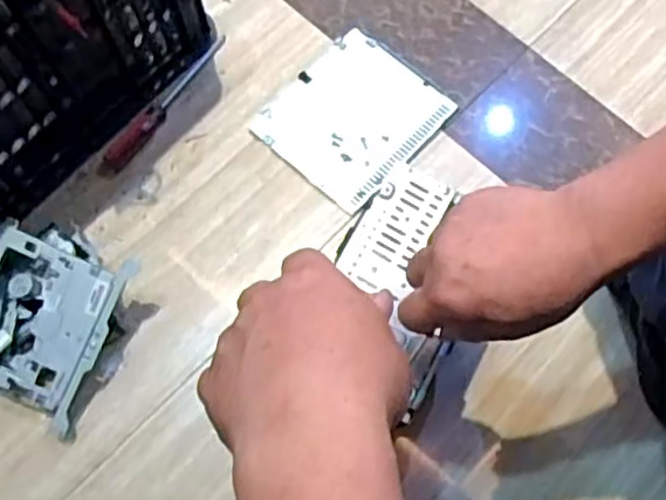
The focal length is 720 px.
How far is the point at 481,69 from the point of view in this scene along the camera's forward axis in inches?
32.76

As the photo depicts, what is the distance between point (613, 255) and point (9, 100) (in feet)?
1.815

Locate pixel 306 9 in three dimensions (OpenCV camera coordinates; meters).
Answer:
(-0.030, -0.281, 0.870)

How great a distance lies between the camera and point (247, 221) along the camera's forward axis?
77.9 cm

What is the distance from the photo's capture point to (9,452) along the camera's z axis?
0.705m

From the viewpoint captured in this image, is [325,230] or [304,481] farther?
[325,230]

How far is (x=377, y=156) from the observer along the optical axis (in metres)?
0.795

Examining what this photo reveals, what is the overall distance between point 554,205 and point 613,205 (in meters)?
0.031

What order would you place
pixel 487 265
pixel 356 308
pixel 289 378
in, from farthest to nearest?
pixel 487 265 → pixel 356 308 → pixel 289 378

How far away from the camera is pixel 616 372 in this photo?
27.54 inches

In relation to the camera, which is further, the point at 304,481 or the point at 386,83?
the point at 386,83

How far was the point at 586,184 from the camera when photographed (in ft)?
1.240

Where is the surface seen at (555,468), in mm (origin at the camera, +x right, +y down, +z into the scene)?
(215, 212, 672)

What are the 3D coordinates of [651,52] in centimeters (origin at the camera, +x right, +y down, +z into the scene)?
(37.5, -23.2, 83.9)

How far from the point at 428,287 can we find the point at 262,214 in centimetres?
40.7

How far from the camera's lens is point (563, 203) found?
37.7 centimetres

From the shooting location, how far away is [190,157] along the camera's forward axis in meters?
0.802

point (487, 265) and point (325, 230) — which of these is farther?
point (325, 230)

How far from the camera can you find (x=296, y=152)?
2.620 feet

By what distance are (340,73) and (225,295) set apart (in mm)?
287

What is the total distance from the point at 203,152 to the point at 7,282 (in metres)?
0.237

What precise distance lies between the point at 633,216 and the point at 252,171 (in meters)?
0.501

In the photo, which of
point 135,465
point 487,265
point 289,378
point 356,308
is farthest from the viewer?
point 135,465
